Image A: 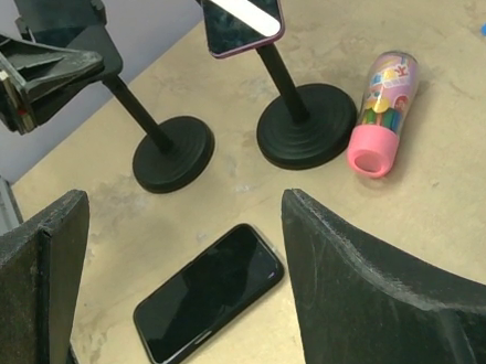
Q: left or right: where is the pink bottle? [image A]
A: right
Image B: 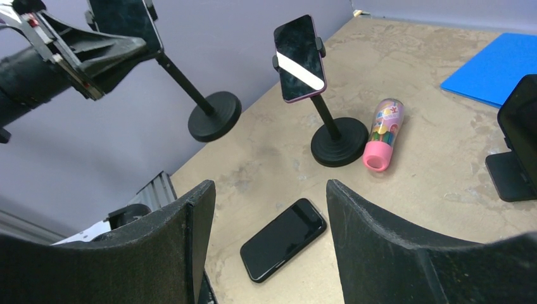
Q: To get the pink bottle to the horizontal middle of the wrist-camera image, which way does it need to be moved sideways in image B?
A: left
